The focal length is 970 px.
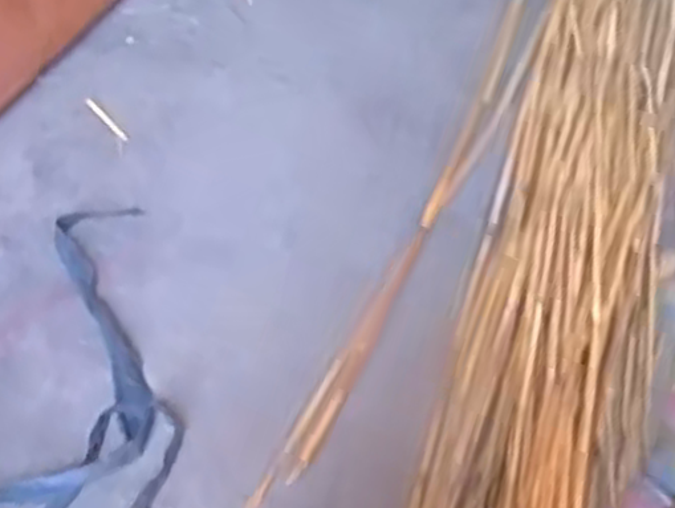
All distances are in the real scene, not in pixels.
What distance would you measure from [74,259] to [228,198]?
20.1 cm

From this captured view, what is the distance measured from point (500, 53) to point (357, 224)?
0.389m

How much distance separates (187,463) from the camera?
963 mm

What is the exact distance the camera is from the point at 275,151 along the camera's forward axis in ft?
4.135

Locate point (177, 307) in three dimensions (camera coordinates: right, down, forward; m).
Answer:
(-0.182, 0.059, 1.086)

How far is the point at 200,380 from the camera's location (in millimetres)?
1026

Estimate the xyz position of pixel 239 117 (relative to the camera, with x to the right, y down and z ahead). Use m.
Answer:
(-0.136, -0.188, 1.316)

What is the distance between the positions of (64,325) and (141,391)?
13.1 cm

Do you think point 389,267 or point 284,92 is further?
point 284,92

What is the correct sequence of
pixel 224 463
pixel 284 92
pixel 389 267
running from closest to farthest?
1. pixel 224 463
2. pixel 389 267
3. pixel 284 92

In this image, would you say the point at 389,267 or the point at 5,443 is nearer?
the point at 5,443

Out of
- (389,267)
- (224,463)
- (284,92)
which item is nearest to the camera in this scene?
(224,463)

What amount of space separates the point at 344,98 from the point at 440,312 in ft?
1.388

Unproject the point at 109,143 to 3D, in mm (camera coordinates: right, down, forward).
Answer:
(-306, -147, 1268)

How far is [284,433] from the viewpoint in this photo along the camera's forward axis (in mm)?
983

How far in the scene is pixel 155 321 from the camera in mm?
1075

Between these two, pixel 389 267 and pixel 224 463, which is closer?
pixel 224 463

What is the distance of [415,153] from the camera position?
1246 millimetres

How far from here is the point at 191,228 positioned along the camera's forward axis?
116.4 centimetres

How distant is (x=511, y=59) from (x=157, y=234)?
1.825 feet

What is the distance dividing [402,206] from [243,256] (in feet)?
0.661

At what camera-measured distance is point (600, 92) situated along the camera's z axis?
129.8 cm

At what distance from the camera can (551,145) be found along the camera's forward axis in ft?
4.020
